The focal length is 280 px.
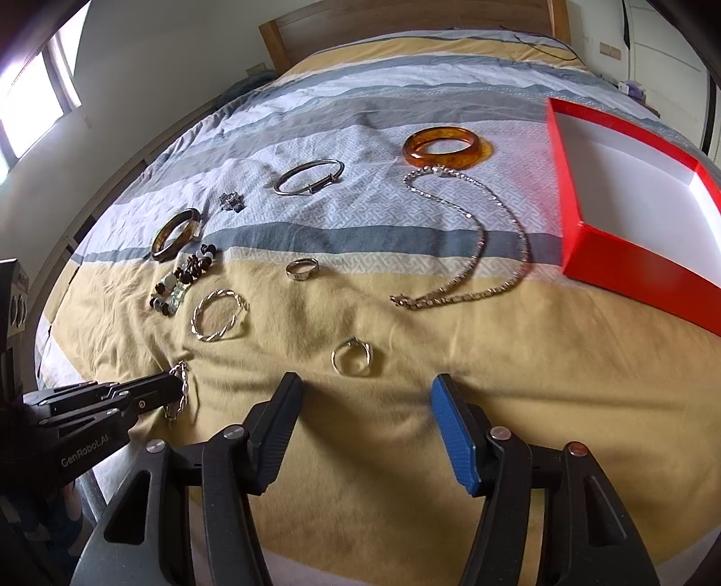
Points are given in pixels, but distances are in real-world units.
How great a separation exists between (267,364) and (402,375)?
0.066m

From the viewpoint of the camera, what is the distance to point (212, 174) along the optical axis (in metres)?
0.335

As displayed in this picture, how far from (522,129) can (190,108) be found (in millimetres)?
1953

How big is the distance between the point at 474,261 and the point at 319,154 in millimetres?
216

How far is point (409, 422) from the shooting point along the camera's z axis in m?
0.103

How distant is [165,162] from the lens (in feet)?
2.042

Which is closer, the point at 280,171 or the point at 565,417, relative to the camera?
the point at 565,417

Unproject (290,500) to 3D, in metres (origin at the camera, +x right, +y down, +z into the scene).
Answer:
(-0.032, 0.080, 0.093)

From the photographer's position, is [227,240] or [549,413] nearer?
[549,413]

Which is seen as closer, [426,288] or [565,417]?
[565,417]

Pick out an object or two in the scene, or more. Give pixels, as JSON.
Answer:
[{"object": "small ring", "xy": [351, 356]}, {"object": "red box", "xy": [631, 252]}]

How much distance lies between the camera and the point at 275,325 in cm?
14.6

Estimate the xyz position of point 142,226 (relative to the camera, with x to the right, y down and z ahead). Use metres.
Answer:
(-0.364, -0.132, 0.328)

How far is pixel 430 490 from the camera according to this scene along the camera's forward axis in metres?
0.086

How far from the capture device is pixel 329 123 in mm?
313

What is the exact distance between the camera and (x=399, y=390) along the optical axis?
11.2 cm

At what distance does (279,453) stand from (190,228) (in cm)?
26.3

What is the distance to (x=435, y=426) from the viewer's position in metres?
0.100
